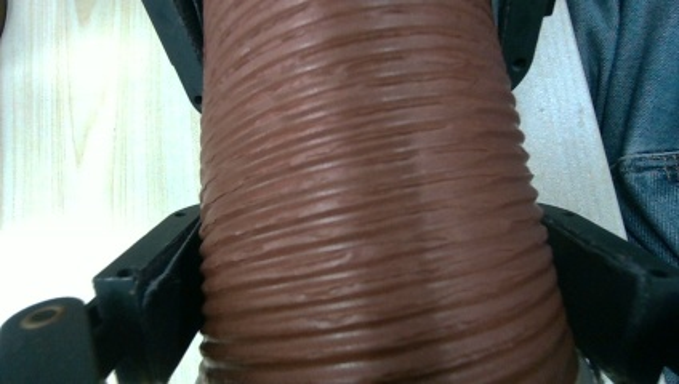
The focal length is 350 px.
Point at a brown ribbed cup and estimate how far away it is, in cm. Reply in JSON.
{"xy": [378, 269], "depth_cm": 5.1}
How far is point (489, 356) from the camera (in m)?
0.051
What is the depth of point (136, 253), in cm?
6.6
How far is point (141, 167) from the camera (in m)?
0.185
